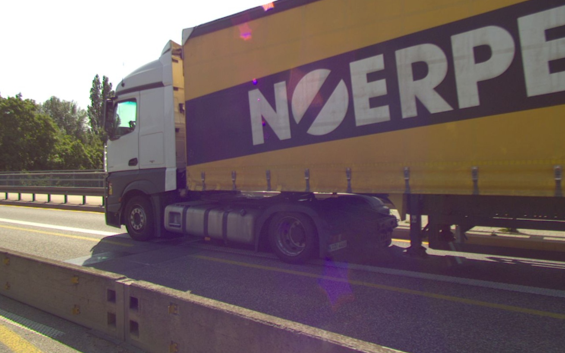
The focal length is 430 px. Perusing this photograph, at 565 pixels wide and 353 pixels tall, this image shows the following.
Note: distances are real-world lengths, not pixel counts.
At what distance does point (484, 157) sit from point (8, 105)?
3758cm

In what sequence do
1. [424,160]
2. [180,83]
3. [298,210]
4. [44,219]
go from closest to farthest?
[424,160], [298,210], [180,83], [44,219]

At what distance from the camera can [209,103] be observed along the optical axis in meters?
7.32

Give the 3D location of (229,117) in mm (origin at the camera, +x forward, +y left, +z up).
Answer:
(7420, 919, 1000)

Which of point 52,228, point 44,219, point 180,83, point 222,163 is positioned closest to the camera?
point 222,163

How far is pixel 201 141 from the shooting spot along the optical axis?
24.3ft

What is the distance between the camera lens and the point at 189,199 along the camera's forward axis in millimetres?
7715

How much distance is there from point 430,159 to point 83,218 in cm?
1049

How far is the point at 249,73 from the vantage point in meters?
6.76

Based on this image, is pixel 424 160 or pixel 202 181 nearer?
pixel 424 160

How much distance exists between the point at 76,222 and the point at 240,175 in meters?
5.72

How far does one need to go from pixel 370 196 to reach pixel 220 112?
9.44 ft

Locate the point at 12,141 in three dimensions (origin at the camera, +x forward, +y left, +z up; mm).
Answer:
(32424, 20837, 2588)

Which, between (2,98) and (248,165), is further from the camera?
(2,98)

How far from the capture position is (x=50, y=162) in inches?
1348

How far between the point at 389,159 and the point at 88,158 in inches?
1421

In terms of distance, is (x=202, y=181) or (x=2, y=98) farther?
(x=2, y=98)

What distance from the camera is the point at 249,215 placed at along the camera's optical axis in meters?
6.92

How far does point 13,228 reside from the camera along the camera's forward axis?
1029cm

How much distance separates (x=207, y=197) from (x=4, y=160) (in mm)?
32927

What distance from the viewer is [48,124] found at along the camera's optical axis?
36.0 m

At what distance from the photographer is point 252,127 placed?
821 cm

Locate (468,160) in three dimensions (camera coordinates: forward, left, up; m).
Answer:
(5.00, -2.12, 0.18)
